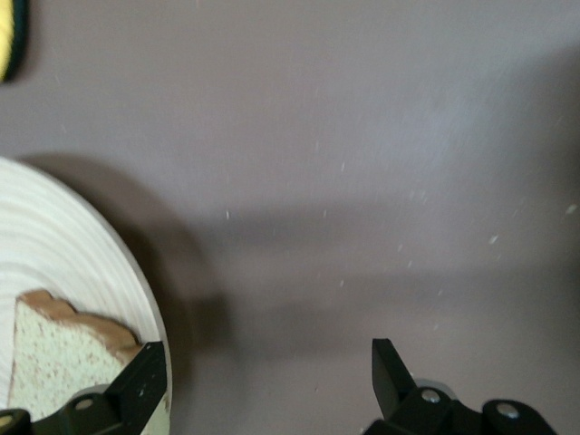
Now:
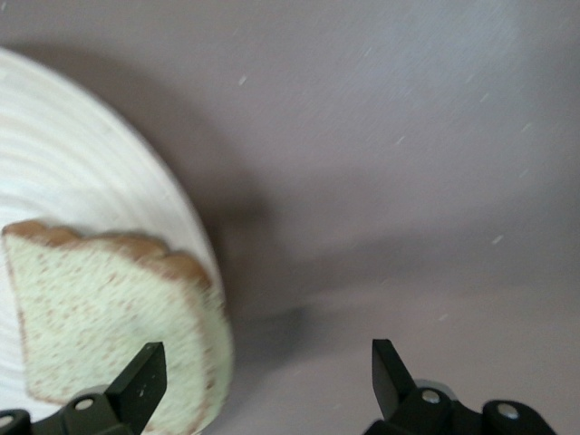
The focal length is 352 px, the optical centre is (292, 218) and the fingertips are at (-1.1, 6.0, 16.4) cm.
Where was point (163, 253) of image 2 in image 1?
[131, 343]
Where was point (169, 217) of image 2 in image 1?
[142, 315]
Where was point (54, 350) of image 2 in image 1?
[32, 401]
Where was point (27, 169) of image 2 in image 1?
[47, 252]
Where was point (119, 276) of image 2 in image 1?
[94, 357]
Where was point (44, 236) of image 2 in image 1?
[45, 310]
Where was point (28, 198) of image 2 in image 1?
[43, 273]
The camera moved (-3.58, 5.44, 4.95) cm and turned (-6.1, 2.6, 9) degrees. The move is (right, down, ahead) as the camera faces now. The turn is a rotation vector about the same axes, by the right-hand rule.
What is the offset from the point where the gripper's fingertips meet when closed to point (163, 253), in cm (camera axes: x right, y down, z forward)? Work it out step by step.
Same point in image 1: (131, 343)
Lens distortion: small
With the camera's turn undone = (131, 343) rotated by (6.1, -2.6, -9) degrees = (136, 329)
Disparity in y = 329 − 253 = 76 px
Pixels from centre = 329 − 218 = 111 px
Depth = (focal length × move down − pixels from centre × move ahead) / disparity = (352 × 5.44 − 111 × 4.95) / 76 = (1914.88 − 549.45) / 76 = 1365.43 / 76 = 18.0 cm
Right of the camera = (x − centre x) × depth / focal length = (163 − 292) × 18.0 / 352 = -6.6 cm
Down from the camera = (y − centre y) × depth / focal length = (253 − 218) × 18.0 / 352 = 1.8 cm
Offset = (right, down, depth) − fingertips = (-6.6, 1.8, 18.0) − (-1.1, 6.0, 16.4) = (-5.5, -4.2, 1.6) cm
Between the fingers? no
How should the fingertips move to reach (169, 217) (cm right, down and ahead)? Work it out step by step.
Same point in image 1: (142, 315)
Lens distortion: small
With the camera's turn undone = (142, 315) rotated by (6.1, -2.6, -9) degrees = (141, 300)
Disparity in y = 300 − 217 = 83 px
Pixels from centre = 300 − 218 = 82 px
Depth = (focal length × move down − pixels from centre × move ahead) / disparity = (352 × 5.44 − 82 × 4.95) / 83 = (1914.88 − 405.9) / 83 = 1508.98 / 83 = 18.2 cm
Right of the camera = (x − centre x) × depth / focal length = (169 − 292) × 18.2 / 352 = -6.4 cm
Down from the camera = (y − centre y) × depth / focal length = (217 − 218) × 18.2 / 352 = -0.1 cm
Offset = (right, down, depth) − fingertips = (-6.4, -0.1, 18.2) − (-1.1, 6.0, 16.4) = (-5.3, -6.1, 1.8) cm
Between the fingers? no
